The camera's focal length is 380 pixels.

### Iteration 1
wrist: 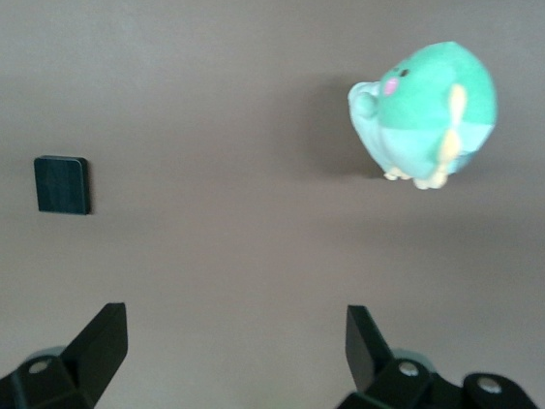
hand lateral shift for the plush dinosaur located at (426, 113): 153 millimeters right
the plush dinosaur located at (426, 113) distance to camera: 326 millimeters

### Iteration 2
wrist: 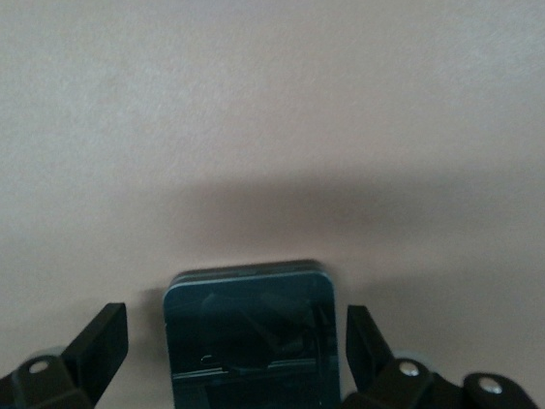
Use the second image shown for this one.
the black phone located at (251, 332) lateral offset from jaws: 5 millimeters right
